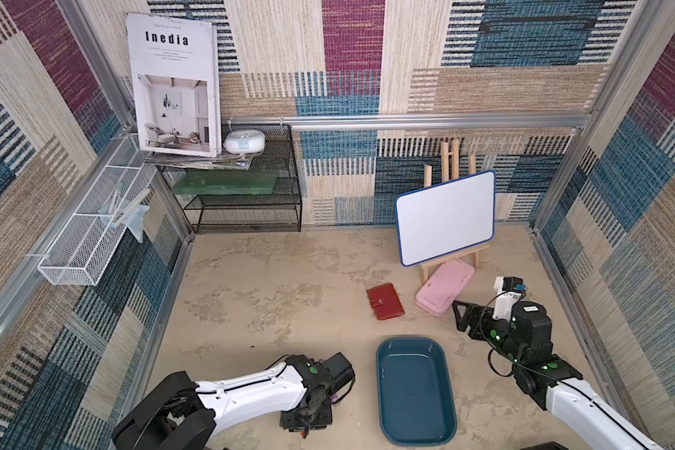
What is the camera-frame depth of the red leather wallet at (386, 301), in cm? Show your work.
True span: about 10.4 cm
Edge pixels: (379, 285), (393, 317)
Span in the image = sqrt((393 - 379)^2 + (317 - 285)^2) = 35 px
Focal length: about 370 px
Distance from the camera = focal length * true span / span in the image = 370 * 10.4 / 35 = 109.9 cm
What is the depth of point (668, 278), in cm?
76.5
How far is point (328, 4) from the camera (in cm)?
76.2
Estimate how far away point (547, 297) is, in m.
1.070
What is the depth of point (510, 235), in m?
1.222
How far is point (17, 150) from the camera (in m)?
0.633
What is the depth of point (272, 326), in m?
1.006
